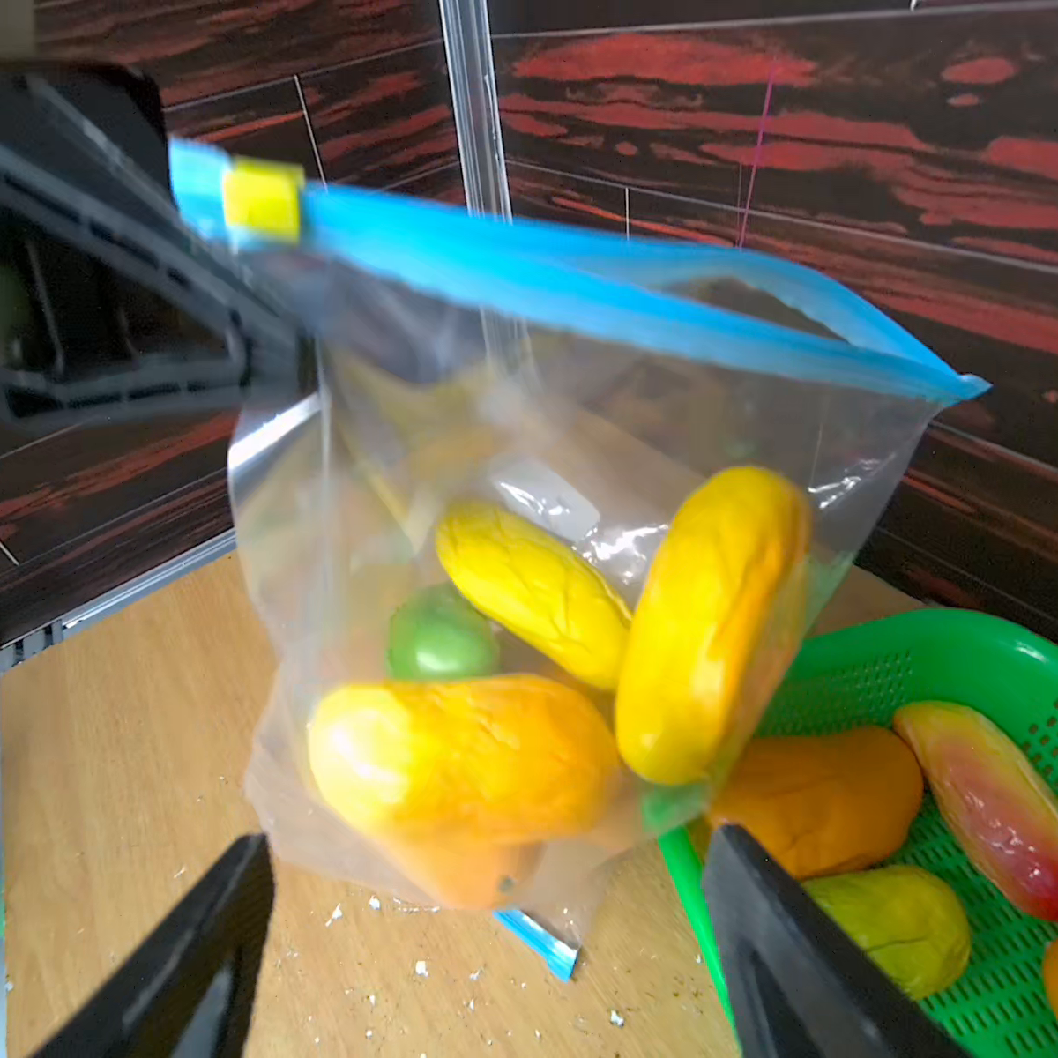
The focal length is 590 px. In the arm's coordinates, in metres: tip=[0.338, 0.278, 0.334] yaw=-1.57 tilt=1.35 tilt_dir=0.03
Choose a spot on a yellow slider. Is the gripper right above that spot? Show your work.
Yellow slider: at (262, 204)
Going straight down, the gripper lands: below the image
Gap right in the image: about -0.033 m
Gap up in the image: about 0.082 m
Image right, in the arm's axes = (cos(yaw), sin(yaw)) = (cos(-1.57), sin(-1.57)) = (0.001, -1.000)
Image up, in the arm's axes = (-sin(yaw), cos(yaw)) = (1.000, 0.001)
Move = gap right * image right + gap up * image up = -0.033 * (0.001, -1.000) + 0.082 * (1.000, 0.001) = (0.082, 0.033) m
Target = tip + move = (0.338, 0.278) + (0.082, 0.033) = (0.420, 0.311) m
Length of the move = sqrt(0.082^2 + 0.033^2) = 0.088 m
Lined up (within 0.02 m)? 0.088 >= 0.02, so no
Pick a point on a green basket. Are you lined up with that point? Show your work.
Green basket: at (990, 631)
Going straight down, the gripper lands: below the image
Gap right in the image: about 0.282 m
Gap up in the image: about 0.199 m
Image right, in the arm's axes = (cos(yaw), sin(yaw)) = (cos(-1.57), sin(-1.57)) = (0.001, -1.000)
Image up, in the arm's axes = (-sin(yaw), cos(yaw)) = (1.000, 0.001)
Move = gap right * image right + gap up * image up = 0.282 * (0.001, -1.000) + 0.199 * (1.000, 0.001) = (0.199, -0.282) m
Target = tip + move = (0.338, 0.278) + (0.199, -0.282) = (0.537, -0.004) m
Length of the move = sqrt(0.199^2 + (-0.282)^2) = 0.345 m
Lined up (within 0.02 m)? 0.345 >= 0.02, so no
